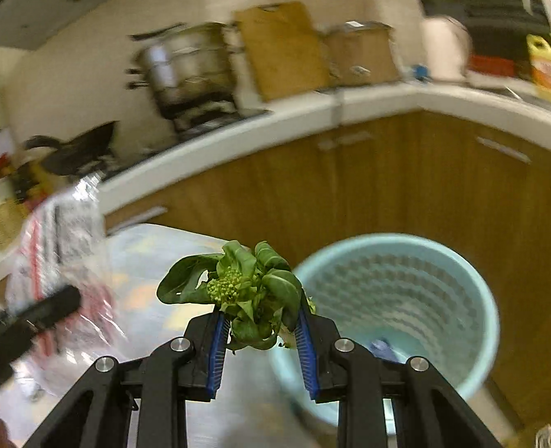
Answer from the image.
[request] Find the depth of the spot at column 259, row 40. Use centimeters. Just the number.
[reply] 82.1
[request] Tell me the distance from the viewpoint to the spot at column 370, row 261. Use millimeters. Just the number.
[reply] 360
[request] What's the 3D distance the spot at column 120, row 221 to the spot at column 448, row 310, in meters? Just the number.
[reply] 0.634
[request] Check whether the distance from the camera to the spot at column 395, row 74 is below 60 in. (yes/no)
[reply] yes
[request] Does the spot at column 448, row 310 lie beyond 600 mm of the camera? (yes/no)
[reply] no
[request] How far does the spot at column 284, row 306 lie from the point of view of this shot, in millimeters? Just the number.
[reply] 96
